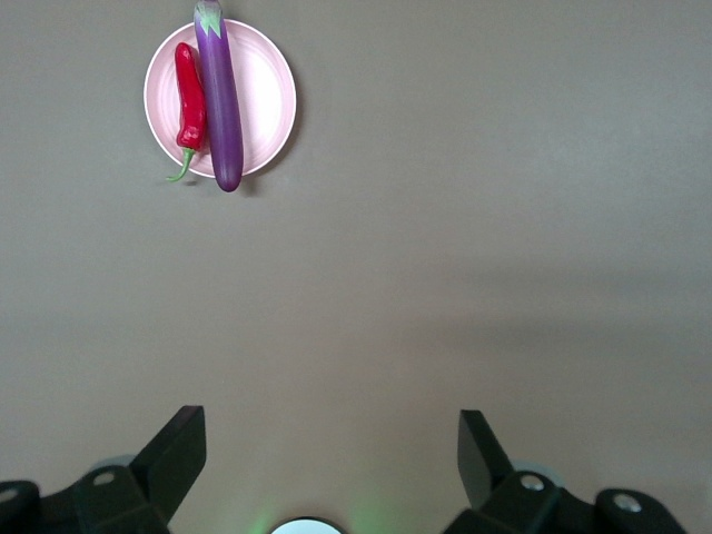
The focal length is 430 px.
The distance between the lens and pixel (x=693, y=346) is 62.6 cm.
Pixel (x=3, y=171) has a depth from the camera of 59.4 cm.
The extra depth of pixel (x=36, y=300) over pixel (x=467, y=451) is 48.7 cm.
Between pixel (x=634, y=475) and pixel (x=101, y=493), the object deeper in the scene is pixel (x=634, y=475).
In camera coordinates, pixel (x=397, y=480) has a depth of 66.5 cm.
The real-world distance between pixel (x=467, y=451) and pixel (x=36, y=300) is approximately 70.3 cm.
